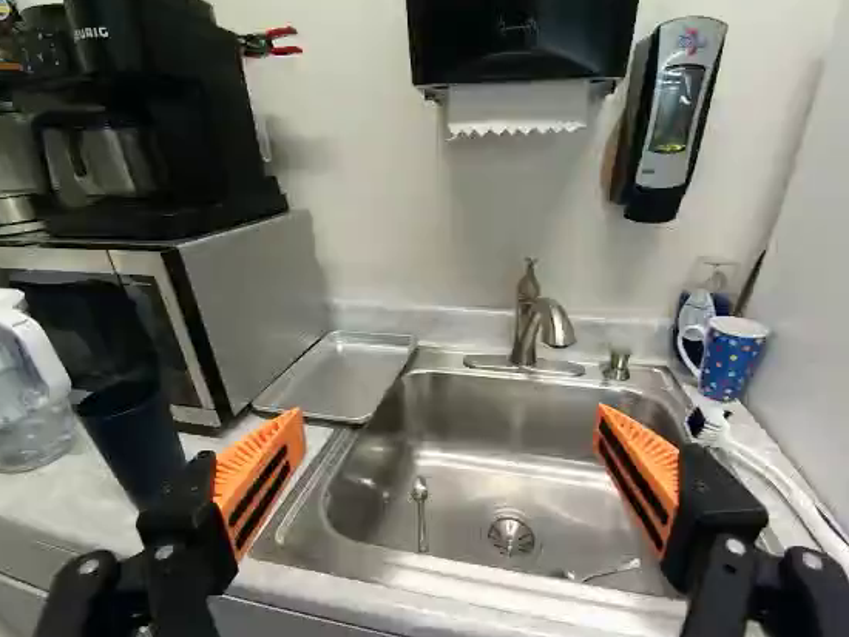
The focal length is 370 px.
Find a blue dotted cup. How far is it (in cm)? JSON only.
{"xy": [732, 340], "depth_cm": 62.4}
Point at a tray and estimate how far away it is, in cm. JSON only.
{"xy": [341, 380], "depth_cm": 74.8}
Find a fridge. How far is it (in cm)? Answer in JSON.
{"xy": [838, 387], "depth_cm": 47.6}
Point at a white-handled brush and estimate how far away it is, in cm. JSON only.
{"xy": [707, 424], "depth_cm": 56.2}
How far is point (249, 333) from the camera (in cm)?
62.6
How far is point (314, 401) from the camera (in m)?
0.687
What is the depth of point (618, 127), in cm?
66.7
